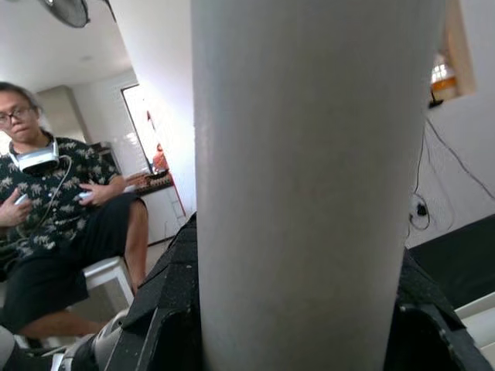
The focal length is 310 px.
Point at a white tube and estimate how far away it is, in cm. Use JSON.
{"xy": [312, 86], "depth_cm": 4.9}
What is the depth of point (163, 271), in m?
0.07
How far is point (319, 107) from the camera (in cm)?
5.0
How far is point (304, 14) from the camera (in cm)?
4.6
